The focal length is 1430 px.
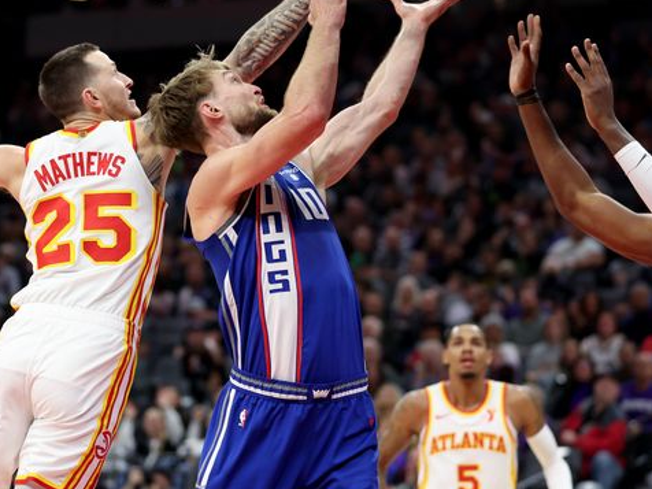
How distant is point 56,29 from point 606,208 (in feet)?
60.1

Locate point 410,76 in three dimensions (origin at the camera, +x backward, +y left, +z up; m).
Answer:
(-5.45, -0.32, 0.64)

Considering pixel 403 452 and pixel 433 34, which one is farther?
pixel 433 34

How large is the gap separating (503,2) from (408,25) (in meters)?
17.1

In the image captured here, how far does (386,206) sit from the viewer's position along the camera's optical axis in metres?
17.4

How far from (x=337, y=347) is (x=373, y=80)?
1336mm

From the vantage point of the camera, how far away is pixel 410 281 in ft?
49.4

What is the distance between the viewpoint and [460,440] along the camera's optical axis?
8.85 m

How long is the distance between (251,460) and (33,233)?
143 cm

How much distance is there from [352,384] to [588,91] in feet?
4.70

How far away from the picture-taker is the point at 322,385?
189 inches

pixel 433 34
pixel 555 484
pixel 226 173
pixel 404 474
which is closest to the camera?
pixel 226 173

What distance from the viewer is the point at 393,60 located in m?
5.47

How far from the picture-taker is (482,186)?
56.5 feet

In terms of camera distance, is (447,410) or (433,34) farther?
(433,34)

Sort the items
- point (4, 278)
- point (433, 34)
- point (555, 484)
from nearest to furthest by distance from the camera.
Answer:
point (555, 484) → point (4, 278) → point (433, 34)

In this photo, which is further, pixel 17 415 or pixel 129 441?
pixel 129 441

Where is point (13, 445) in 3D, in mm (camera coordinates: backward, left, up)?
(-5324, 1175, -757)

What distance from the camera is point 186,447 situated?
1285cm

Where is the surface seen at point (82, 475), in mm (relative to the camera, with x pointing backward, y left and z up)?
(-5274, 902, -859)

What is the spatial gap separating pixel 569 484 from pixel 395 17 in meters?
13.2

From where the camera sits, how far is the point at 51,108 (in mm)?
5832

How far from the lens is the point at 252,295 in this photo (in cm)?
485
